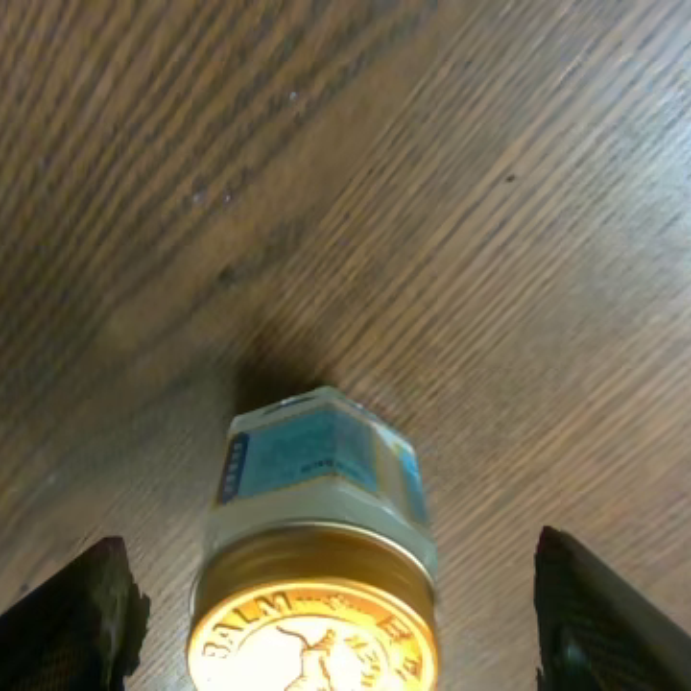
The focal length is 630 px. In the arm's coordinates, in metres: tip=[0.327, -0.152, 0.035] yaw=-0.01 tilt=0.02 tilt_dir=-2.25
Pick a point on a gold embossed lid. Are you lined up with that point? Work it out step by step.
Gold embossed lid: pixel (325, 626)
Going straight down, the gripper lands at: (307, 571)
Offset right in the picture ≈ 0.003 m
Offset up in the picture ≈ -0.002 m
Picture right, in the arm's axes = (cos(yaw), sin(yaw)) = (cos(-0.01), sin(-0.01)) = (1.000, -0.010)
Picture up, in the arm's axes = (-sin(yaw), cos(yaw)) = (0.010, 1.000)
Move = offset right × picture right + offset up × picture up = 0.003 × (1.000, -0.010) + (-0.002) × (0.010, 1.000) = (0.003, -0.002) m
New position = tip + move = (0.327, -0.152) + (0.003, -0.002) = (0.330, -0.154) m
Distance to move = √(0.003² + (-0.002)²) = 0.004 m
Lined up (within 0.02 m)? 0.004 < 0.02, so yes
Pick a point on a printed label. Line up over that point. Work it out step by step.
Printed label: pixel (311, 448)
Going straight down, the gripper lands at: (307, 571)
Offset right in the picture ≈ 0.001 m
Offset up in the picture ≈ 0.008 m
Picture right, in the arm's axes = (cos(yaw), sin(yaw)) = (cos(-0.01), sin(-0.01)) = (1.000, -0.010)
Picture up, in the arm's axes = (-sin(yaw), cos(yaw)) = (0.010, 1.000)
Move = offset right × picture right + offset up × picture up = 0.001 × (1.000, -0.010) + 0.008 × (0.010, 1.000) = (0.001, 0.008) m
New position = tip + move = (0.327, -0.152) + (0.001, 0.008) = (0.328, -0.144) m
Distance to move = √(0.001² + 0.008²) = 0.008 m
Lined up before the move (within 0.02 m)? 0.008 < 0.02, so yes
